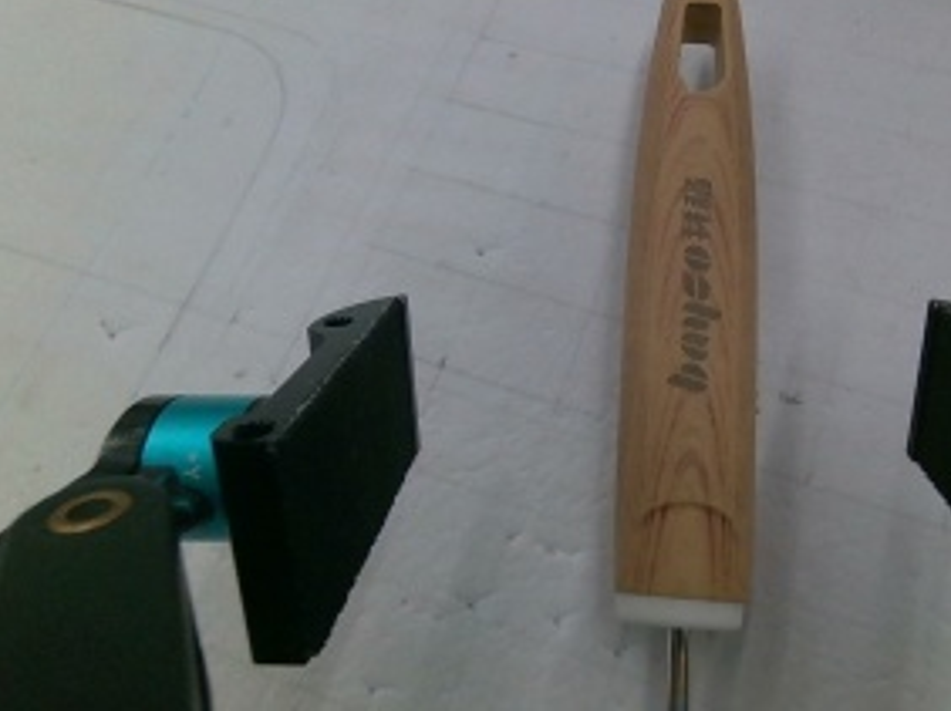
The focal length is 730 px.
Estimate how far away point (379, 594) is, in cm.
12.5
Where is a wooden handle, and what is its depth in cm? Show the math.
Pixel: (689, 288)
Opposite edges: (628, 294), (753, 294)
Span in pixels = 753 - 628 = 125 px
Actual span: about 2.1 cm
Depth = focal length * actual span / span in pixels = 730 * 2.1 / 125 = 12.3 cm
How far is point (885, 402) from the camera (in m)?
0.133
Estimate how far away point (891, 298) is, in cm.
14.1
